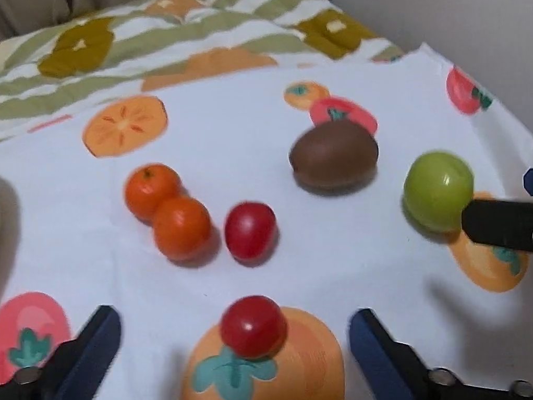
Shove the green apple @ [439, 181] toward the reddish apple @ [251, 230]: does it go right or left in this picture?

Left

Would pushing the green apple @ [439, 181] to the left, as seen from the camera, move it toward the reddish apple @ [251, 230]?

Yes

